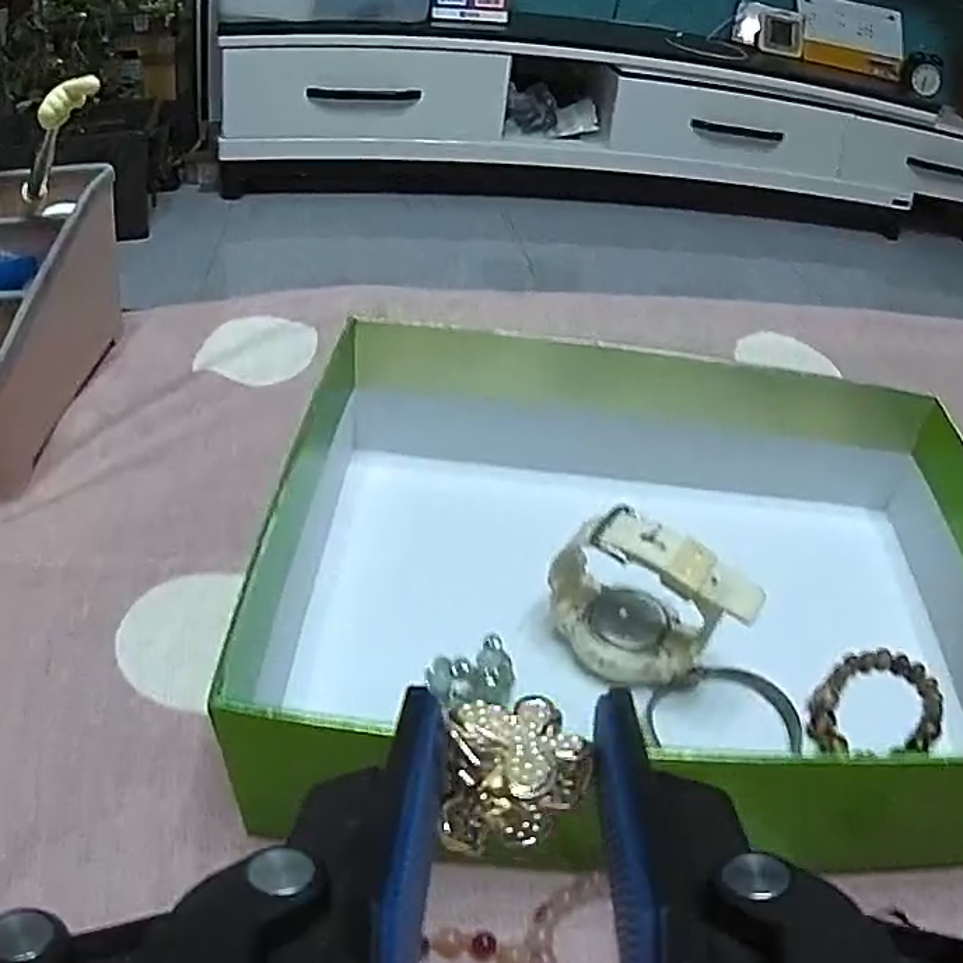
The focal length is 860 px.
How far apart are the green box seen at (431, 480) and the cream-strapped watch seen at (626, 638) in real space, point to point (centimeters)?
12.9 centimeters
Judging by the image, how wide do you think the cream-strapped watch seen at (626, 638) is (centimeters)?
6.6 centimeters
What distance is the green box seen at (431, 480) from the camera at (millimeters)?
397 millimeters
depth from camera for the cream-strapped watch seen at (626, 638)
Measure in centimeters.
31.5 centimeters
